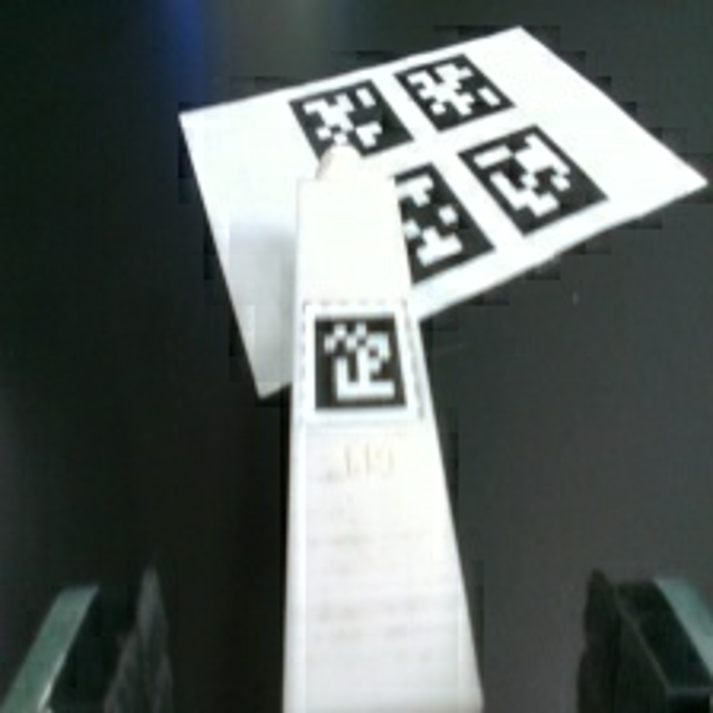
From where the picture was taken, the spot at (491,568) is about 126 millimeters away.
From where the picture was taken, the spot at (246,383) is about 156 millimeters away.
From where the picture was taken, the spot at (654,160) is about 239 millimeters away.
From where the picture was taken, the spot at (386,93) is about 269 millimeters away.
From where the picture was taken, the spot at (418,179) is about 224 millimeters away.
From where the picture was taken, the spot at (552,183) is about 225 millimeters away.
